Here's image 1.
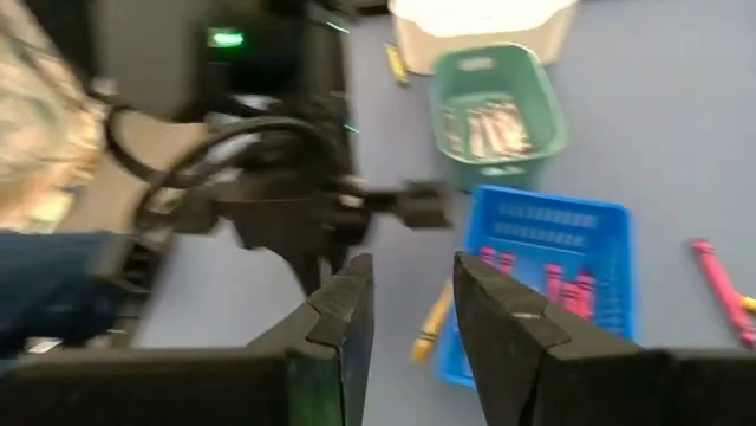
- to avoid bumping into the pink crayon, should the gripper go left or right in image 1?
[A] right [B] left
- B
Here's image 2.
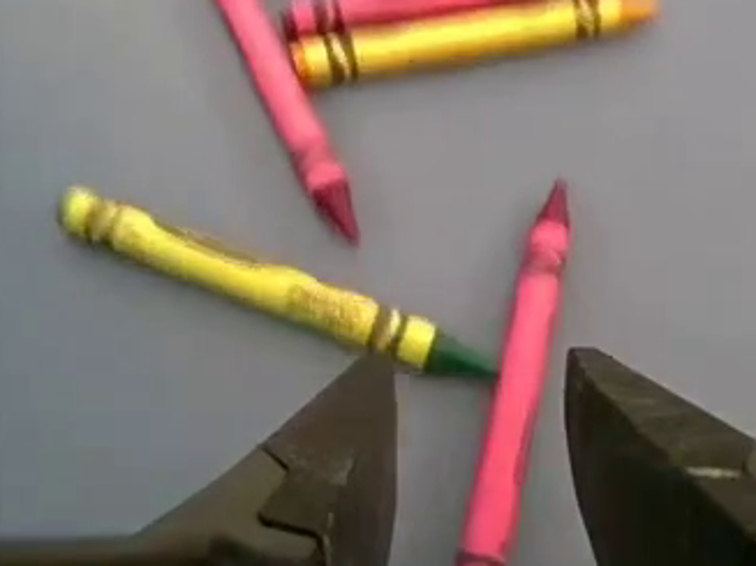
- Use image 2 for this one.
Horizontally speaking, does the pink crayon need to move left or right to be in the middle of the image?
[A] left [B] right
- A
